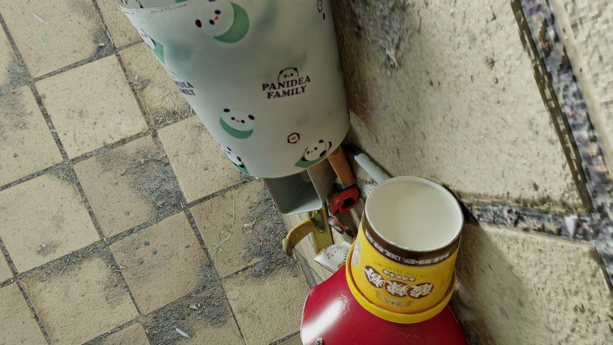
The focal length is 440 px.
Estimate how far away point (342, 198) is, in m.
0.769
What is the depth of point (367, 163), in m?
0.600
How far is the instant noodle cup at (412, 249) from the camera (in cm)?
45.2
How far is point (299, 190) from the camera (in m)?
0.736
